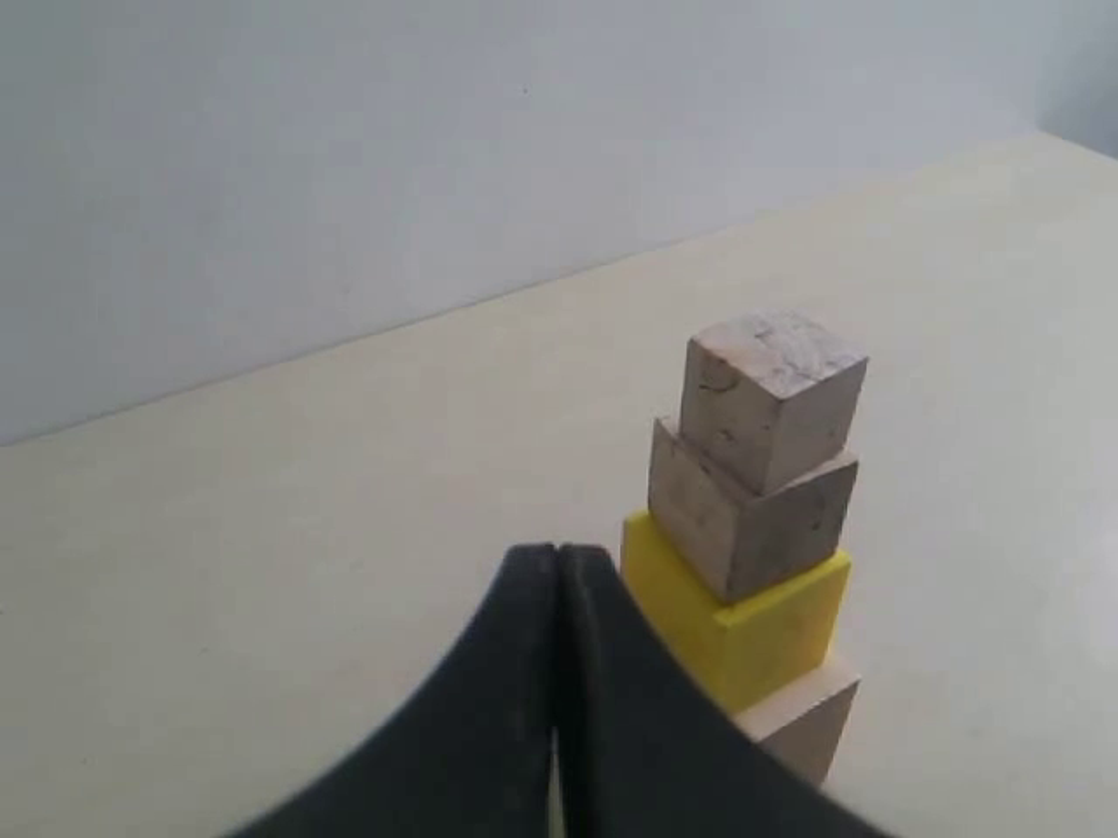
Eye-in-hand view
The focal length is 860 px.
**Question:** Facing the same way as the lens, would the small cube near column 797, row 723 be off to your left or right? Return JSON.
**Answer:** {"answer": "right"}

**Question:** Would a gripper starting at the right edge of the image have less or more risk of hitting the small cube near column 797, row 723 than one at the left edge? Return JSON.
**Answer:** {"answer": "more"}

